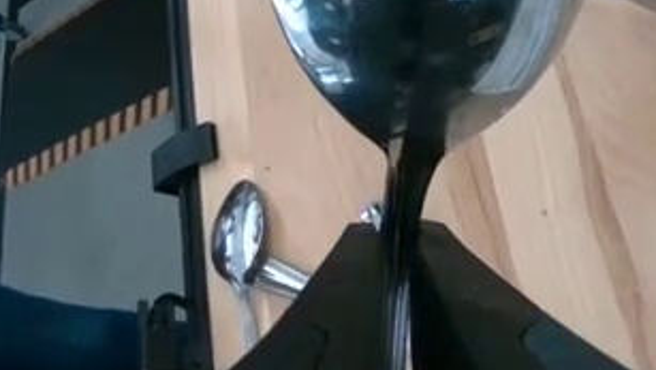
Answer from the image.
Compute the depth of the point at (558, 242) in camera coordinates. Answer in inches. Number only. 11.6
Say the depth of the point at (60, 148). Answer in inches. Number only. 85.2
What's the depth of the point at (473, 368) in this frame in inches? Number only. 2.7
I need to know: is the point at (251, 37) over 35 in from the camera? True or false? False.
